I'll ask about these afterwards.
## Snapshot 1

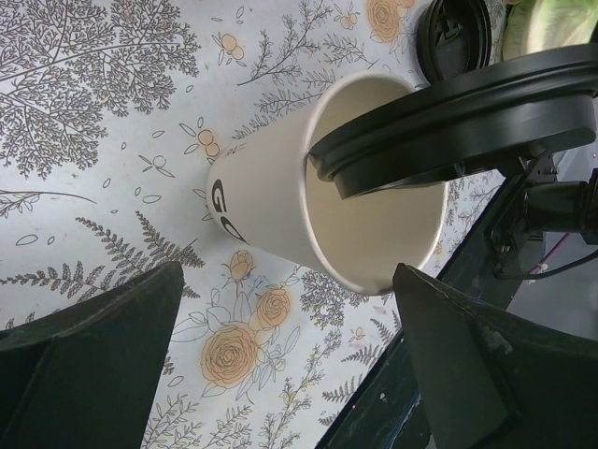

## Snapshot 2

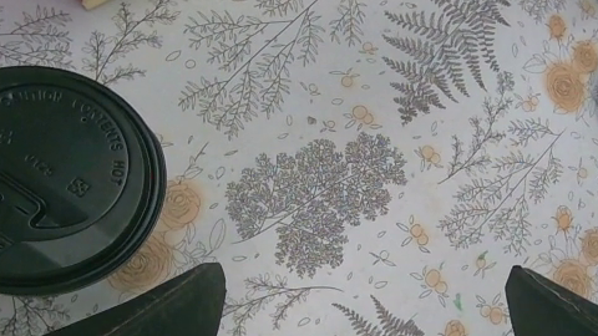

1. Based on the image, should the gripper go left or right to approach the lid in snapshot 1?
Right
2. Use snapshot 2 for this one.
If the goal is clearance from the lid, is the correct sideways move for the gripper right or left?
Right
